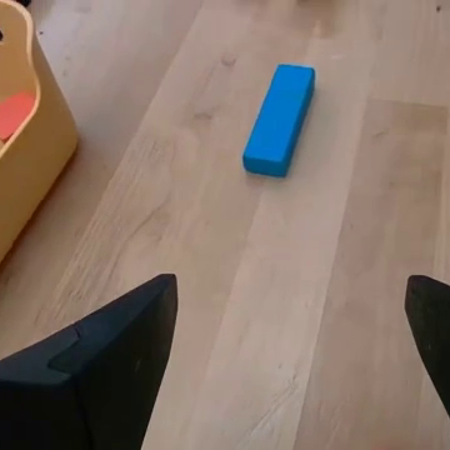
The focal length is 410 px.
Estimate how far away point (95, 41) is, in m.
0.313
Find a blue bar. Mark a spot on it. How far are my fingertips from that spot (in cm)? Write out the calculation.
Where the fingertips would meet: at (292, 300), depth: about 11.0 cm
Blue bar: at (279, 101), depth: about 24.1 cm
Forward = object depth - fingertip depth = 24.1 - 11.0 = 13.1 cm
Right of the fingertips: about 0.5 cm
Down from the fingertips: about -9.5 cm
Distance = sqrt(forward^2 + right^2 + down^2) = sqrt(13.1^2 + 0.5^2 + (-9.5)^2) = 16.2 cm
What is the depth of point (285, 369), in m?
0.184
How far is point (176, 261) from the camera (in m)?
0.216
